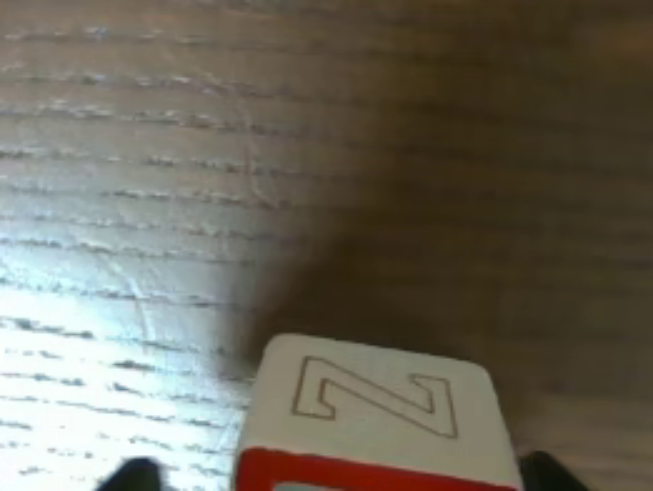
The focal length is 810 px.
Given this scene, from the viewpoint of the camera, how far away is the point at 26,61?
0.102 metres

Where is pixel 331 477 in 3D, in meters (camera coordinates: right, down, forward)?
(0.001, 0.023, 0.082)

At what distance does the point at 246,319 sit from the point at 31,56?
4.4cm

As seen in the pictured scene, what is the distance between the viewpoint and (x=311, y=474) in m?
0.082

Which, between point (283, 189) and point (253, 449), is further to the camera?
point (283, 189)

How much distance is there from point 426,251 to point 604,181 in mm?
24

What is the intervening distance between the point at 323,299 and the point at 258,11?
3.8 cm

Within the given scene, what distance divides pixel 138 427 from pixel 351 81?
0.184 ft

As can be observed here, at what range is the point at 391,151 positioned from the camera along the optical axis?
102 mm

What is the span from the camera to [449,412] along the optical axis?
93mm

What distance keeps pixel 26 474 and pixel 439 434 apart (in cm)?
6.4

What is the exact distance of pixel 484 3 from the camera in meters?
0.097

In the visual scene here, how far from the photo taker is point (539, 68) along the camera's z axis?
0.324 ft

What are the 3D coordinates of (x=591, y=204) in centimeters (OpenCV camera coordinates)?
(3.4, -0.5, 10.3)

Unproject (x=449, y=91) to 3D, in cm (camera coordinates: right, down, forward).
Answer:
(1.5, -1.9, 10.0)

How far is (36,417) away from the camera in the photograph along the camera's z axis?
0.377 ft

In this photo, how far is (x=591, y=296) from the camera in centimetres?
10.6

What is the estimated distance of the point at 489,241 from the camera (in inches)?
4.12

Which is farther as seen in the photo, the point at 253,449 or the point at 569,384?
the point at 569,384

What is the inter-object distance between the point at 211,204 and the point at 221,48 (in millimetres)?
20
